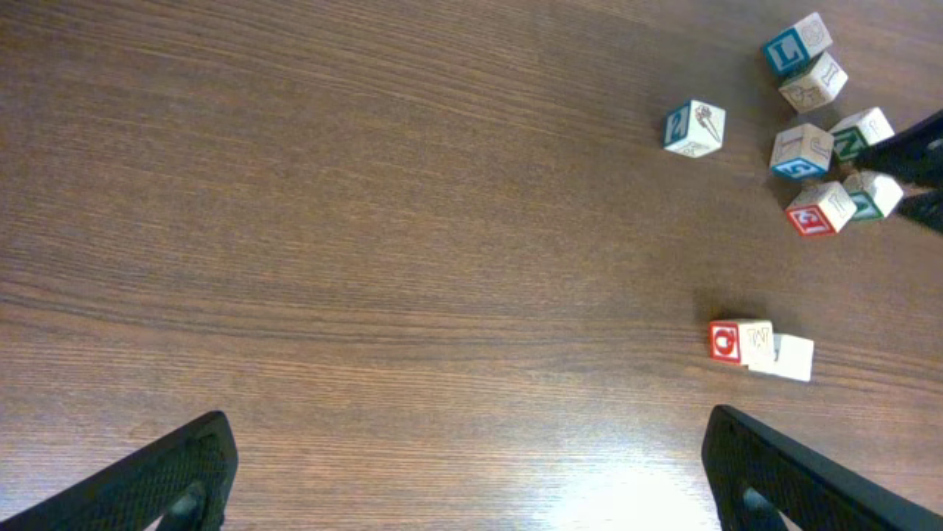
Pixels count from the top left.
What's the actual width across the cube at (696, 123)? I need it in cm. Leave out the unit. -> 4.1
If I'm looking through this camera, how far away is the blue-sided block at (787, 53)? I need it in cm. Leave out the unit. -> 39.4
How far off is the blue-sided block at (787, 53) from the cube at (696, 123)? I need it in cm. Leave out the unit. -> 13.1
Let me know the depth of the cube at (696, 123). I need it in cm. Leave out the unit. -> 34.8
